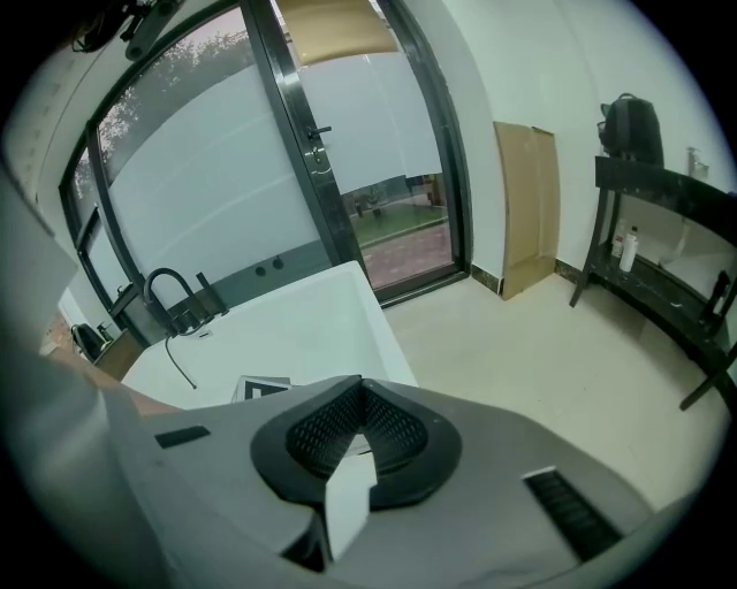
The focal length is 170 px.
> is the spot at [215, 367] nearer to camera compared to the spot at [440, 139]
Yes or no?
yes
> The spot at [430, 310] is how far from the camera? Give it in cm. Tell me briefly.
The spot at [430, 310] is at a depth of 109.1 centimetres.
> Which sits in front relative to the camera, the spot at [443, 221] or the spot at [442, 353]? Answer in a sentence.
Comparing how far the spot at [443, 221] and the spot at [442, 353] are from the camera, the nearer is the spot at [442, 353].
